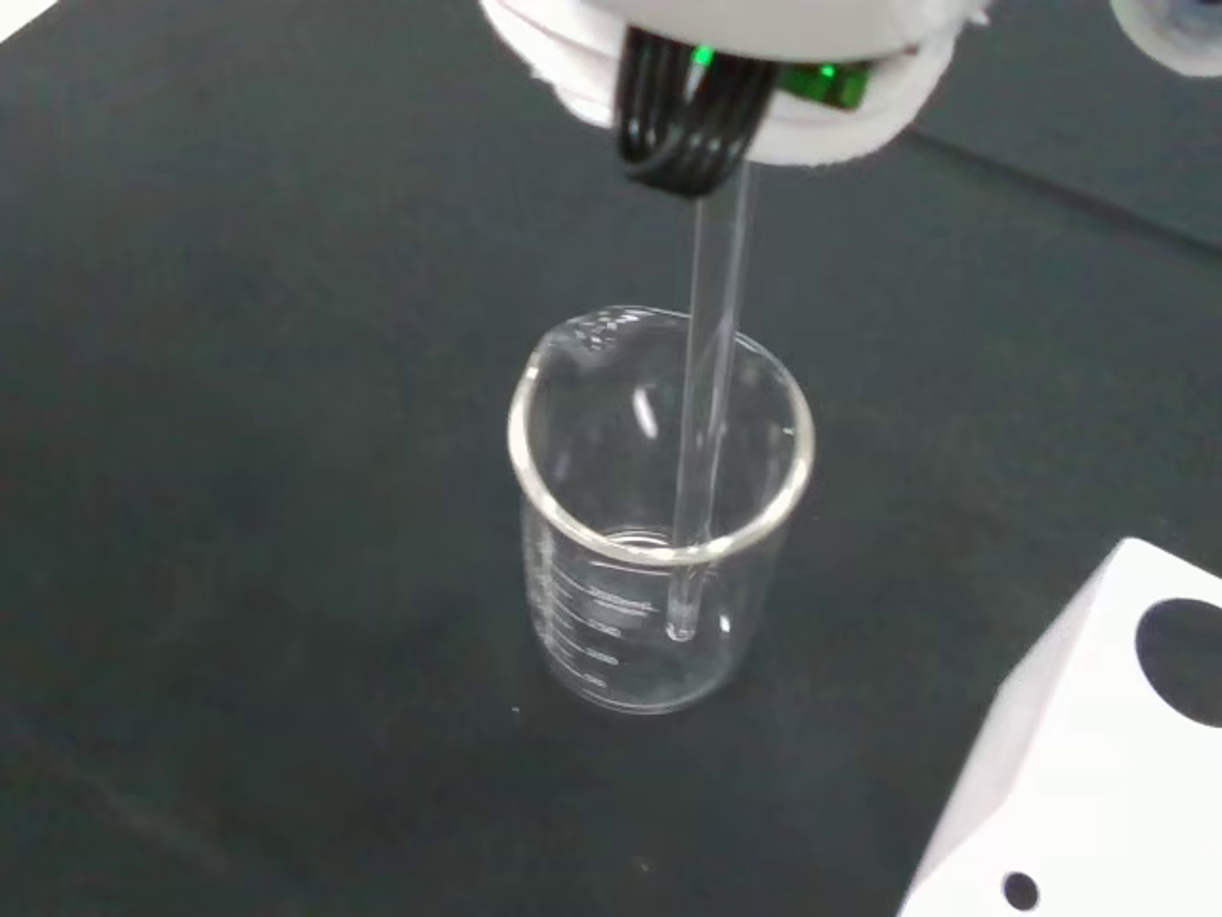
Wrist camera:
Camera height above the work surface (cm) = 31
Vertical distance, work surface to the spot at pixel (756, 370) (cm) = 9
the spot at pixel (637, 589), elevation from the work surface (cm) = 8
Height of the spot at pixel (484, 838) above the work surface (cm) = 0
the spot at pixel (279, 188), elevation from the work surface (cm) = 0
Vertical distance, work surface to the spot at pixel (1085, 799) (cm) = 9
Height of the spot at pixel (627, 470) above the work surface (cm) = 4
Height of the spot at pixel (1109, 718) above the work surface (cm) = 9
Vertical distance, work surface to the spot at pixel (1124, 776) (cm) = 9
